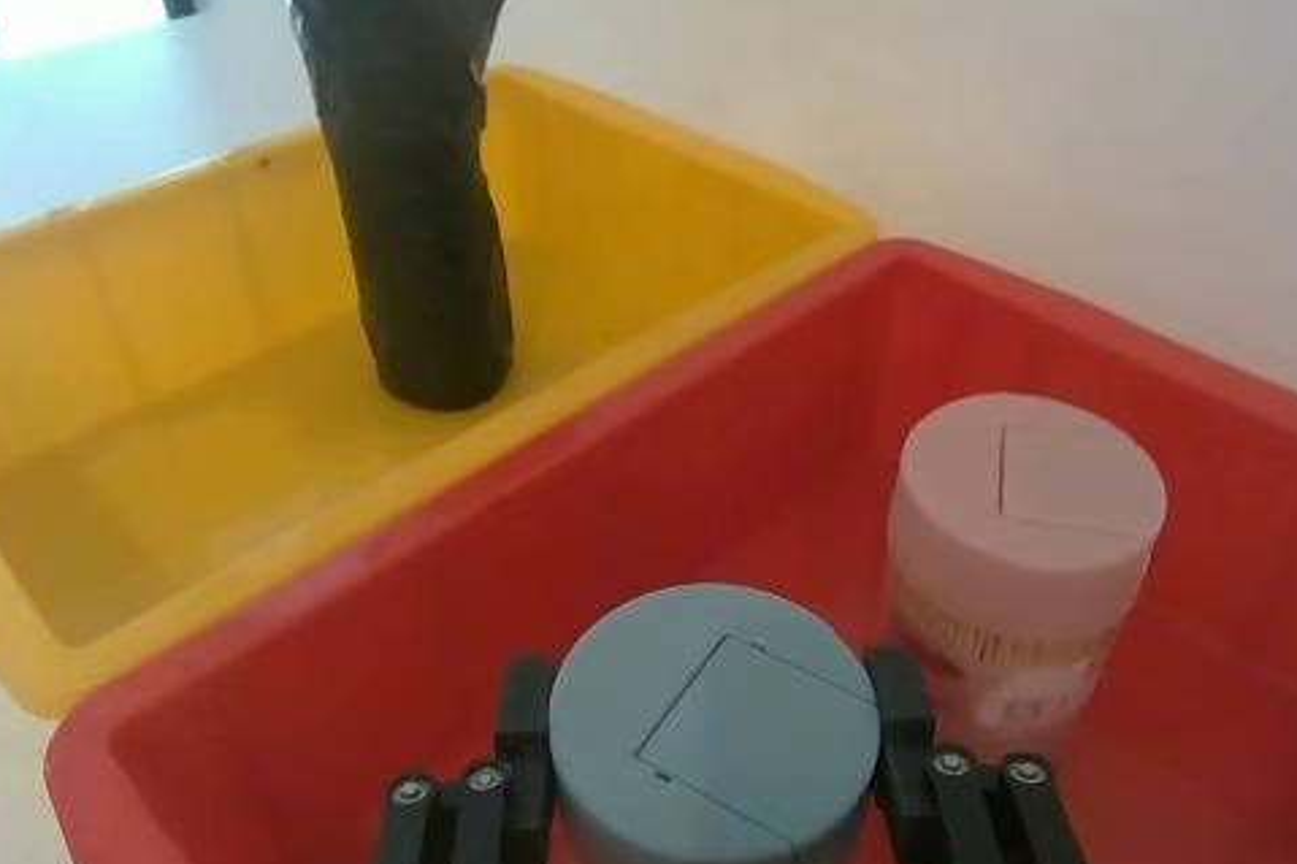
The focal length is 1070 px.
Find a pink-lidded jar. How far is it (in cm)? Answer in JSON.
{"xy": [1022, 534], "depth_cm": 18.8}
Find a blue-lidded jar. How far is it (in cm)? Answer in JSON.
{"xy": [710, 727], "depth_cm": 15.8}
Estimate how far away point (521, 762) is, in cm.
15.7
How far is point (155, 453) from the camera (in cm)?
32.5
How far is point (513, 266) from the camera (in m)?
0.400
